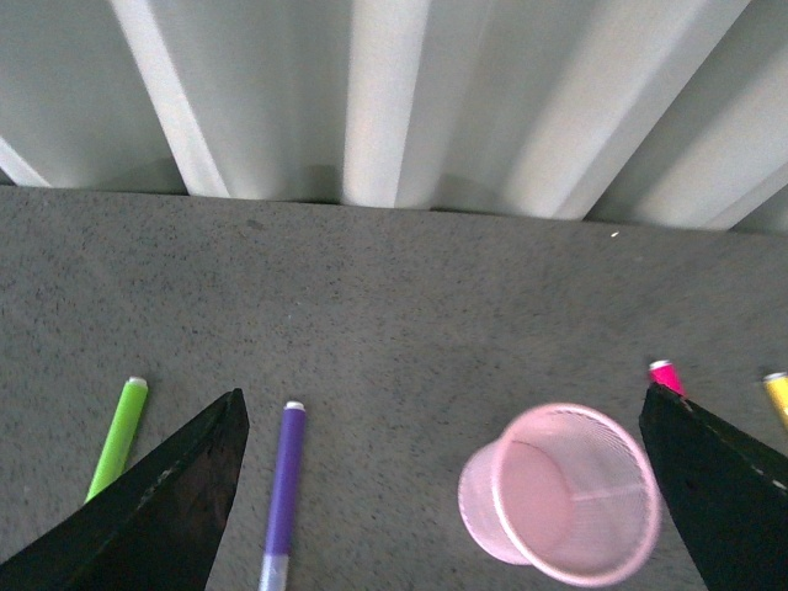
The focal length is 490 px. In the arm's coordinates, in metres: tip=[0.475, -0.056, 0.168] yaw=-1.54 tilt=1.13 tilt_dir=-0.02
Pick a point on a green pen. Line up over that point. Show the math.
Green pen: pixel (111, 467)
Going straight down, the gripper lands at: (357, 565)
Gap right in the picture ≈ -0.162 m
Gap up in the picture ≈ 0.051 m
Picture right, in the arm's axes = (cos(yaw), sin(yaw)) = (cos(-1.54), sin(-1.54)) = (0.031, -1.000)
Picture up, in the arm's axes = (-sin(yaw), cos(yaw)) = (1.000, 0.031)
Move = gap right × picture right + gap up × picture up = -0.162 × (0.031, -1.000) + 0.051 × (1.000, 0.031) = (0.046, 0.164) m
Target = tip + move = (0.475, -0.056) + (0.046, 0.164) = (0.521, 0.108) m
Length of the move = √(0.046² + 0.164²) = 0.170 m
Lined up to begin with (within 0.02 m)? 0.170 ≥ 0.02, so no
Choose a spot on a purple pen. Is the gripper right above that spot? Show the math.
Purple pen: pixel (293, 418)
Going straight down, the gripper lands at: (357, 565)
Gap right in the picture ≈ -0.050 m
Gap up in the picture ≈ 0.089 m
Picture right, in the arm's axes = (cos(yaw), sin(yaw)) = (cos(-1.54), sin(-1.54)) = (0.031, -1.000)
Picture up, in the arm's axes = (-sin(yaw), cos(yaw)) = (1.000, 0.031)
Move = gap right × picture right + gap up × picture up = -0.050 × (0.031, -1.000) + 0.089 × (1.000, 0.031) = (0.087, 0.053) m
Target = tip + move = (0.475, -0.056) + (0.087, 0.053) = (0.562, -0.003) m
Length of the move = √(0.087² + 0.053²) = 0.102 m
Lined up (within 0.02 m)? 0.102 ≥ 0.02, so no
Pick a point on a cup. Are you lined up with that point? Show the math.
Cup: pixel (559, 498)
Going straight down, the gripper lands at: (357, 565)
Gap right in the picture ≈ 0.126 m
Gap up in the picture ≈ 0.037 m
Picture right, in the arm's axes = (cos(yaw), sin(yaw)) = (cos(-1.54), sin(-1.54)) = (0.031, -1.000)
Picture up, in the arm's axes = (-sin(yaw), cos(yaw)) = (1.000, 0.031)
Move = gap right × picture right + gap up × picture up = 0.126 × (0.031, -1.000) + 0.037 × (1.000, 0.031) = (0.041, -0.125) m
Target = tip + move = (0.475, -0.056) + (0.041, -0.125) = (0.516, -0.181) m
Length of the move = √(0.041² + (-0.125)²) = 0.132 m
Lined up (within 0.02 m)? 0.132 ≥ 0.02, so no
